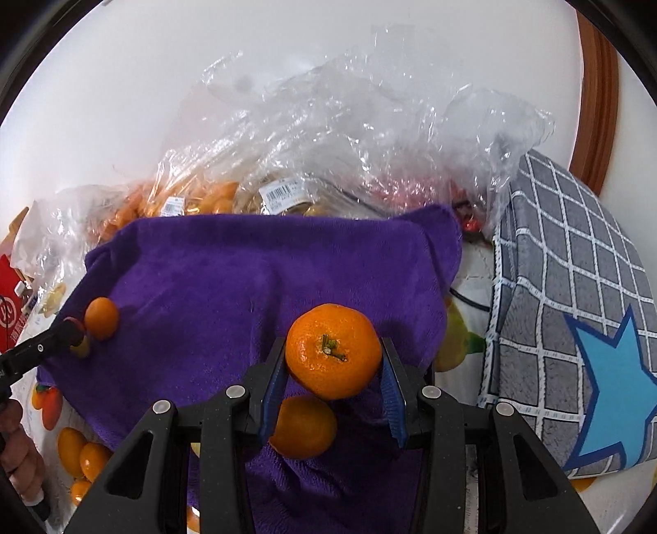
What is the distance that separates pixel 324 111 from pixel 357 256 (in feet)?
0.556

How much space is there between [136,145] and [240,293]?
38.7 cm

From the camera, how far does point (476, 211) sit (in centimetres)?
18.8

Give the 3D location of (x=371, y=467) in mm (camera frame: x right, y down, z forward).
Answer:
(19, 91, 97)

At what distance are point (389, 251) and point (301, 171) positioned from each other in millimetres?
124

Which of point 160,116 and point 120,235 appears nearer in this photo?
point 120,235

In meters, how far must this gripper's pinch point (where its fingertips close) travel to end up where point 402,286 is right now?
0.069

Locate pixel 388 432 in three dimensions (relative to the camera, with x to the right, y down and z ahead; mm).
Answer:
(28, 77, 109)

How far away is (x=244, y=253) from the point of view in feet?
0.725

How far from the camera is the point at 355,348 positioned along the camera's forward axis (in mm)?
97

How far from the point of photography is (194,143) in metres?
0.274

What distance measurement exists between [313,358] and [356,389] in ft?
0.072

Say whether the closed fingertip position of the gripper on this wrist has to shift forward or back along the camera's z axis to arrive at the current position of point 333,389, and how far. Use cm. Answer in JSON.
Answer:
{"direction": "back", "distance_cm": 3.6}

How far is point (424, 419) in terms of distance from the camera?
68 mm

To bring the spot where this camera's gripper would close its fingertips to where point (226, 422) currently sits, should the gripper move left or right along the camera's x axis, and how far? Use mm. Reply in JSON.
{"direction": "left", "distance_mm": 32}

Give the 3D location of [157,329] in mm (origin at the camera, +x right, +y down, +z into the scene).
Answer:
(-143, 40, 166)

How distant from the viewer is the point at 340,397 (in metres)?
0.096

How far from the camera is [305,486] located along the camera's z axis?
0.092m

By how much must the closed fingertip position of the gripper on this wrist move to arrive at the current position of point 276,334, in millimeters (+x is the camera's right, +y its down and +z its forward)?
(-38, -1, 32)

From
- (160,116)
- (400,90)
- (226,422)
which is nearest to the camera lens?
(226,422)

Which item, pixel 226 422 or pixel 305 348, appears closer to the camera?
pixel 226 422

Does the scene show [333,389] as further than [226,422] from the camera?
Yes

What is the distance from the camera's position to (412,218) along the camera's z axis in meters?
0.196

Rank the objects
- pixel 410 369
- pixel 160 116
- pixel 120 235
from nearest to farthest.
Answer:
1. pixel 410 369
2. pixel 120 235
3. pixel 160 116

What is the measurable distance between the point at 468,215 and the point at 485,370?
160mm

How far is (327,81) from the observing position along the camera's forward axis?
8.75 inches

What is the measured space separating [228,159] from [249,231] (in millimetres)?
136
